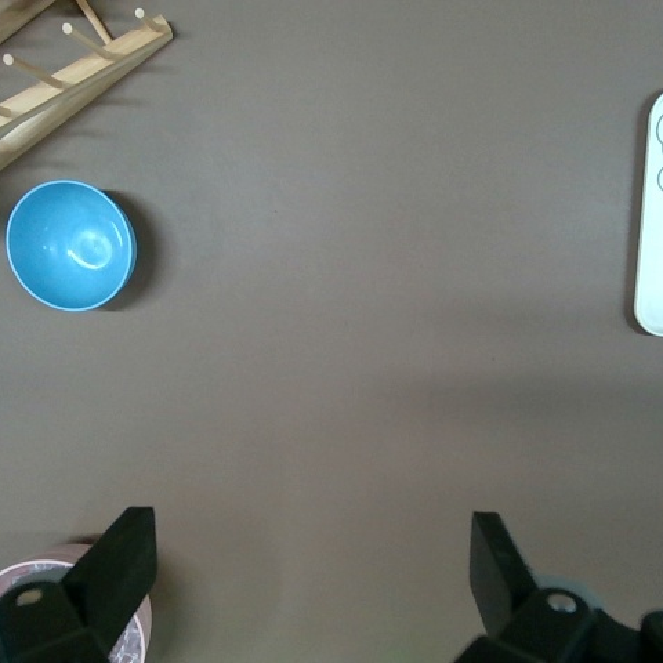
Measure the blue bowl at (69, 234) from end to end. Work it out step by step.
Real size ≈ 13.1 cm
Endpoints: (26, 289), (112, 203)
Apparent size = √((112 - 26)² + (289 - 203)²) = 122 px
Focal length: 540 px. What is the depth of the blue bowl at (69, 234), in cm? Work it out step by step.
Distance from the camera = focal length × real size / apparent size = 540 × 13.1 / 122 = 58.0 cm
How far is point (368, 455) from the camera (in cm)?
63.4
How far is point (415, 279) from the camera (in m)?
0.601
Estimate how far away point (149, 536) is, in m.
0.148
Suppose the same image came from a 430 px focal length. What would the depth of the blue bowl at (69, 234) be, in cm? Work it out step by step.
Distance from the camera = focal length × real size / apparent size = 430 × 13.1 / 122 = 46.2 cm
